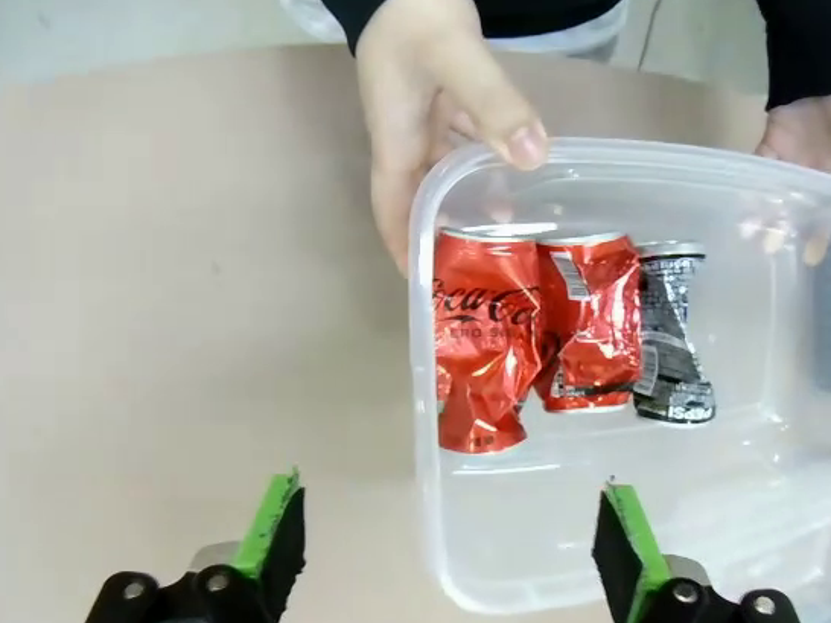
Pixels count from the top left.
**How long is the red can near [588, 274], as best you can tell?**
Around 9.7 centimeters

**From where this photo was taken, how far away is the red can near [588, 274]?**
Around 28.2 centimeters

